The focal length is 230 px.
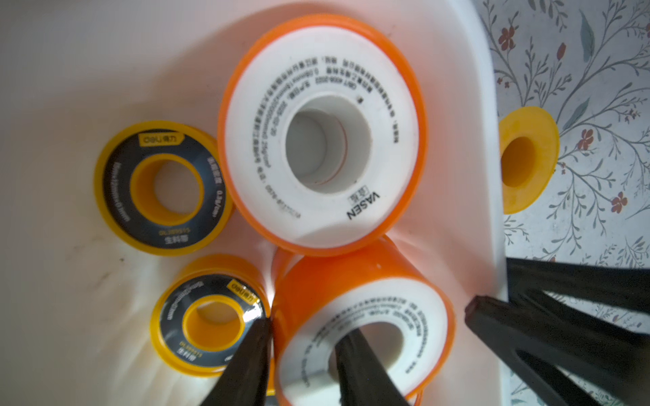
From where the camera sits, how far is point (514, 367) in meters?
0.094

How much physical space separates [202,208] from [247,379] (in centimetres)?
6.4

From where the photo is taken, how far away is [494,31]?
132 mm

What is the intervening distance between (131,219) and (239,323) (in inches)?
2.59

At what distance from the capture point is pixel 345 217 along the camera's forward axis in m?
0.074

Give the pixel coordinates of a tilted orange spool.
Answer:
[351, 281]

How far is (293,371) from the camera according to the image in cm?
7.2

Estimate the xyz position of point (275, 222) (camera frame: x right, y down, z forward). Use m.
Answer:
(-0.010, 0.006, 0.069)

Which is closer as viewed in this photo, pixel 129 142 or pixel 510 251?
pixel 129 142

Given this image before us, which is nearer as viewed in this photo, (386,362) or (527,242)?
(386,362)

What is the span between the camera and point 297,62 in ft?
0.210

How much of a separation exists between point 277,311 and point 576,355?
101mm

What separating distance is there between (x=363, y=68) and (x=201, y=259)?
106mm

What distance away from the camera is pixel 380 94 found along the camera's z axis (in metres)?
0.070

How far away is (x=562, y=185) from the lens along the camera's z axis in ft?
0.542

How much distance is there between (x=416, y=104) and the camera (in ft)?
0.235

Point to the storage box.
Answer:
(52,88)

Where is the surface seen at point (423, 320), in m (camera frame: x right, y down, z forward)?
(0.039, 0.039, 0.078)

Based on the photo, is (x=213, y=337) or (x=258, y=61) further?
(x=213, y=337)

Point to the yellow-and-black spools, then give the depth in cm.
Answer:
(161, 186), 10.6 cm
